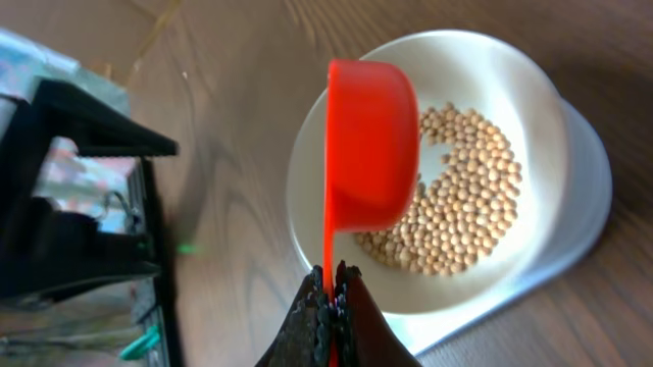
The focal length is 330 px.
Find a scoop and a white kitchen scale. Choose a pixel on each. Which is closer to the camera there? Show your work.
Scoop: pixel (372, 134), depth: about 10.1 cm
White kitchen scale: pixel (420, 330), depth: about 24.1 cm
Comparison: 10.1 < 24.1
Closer: scoop
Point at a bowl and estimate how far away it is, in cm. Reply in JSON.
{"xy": [465, 69], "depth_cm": 22.4}
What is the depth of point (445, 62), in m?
0.22
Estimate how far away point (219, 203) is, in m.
0.47
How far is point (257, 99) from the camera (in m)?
0.47
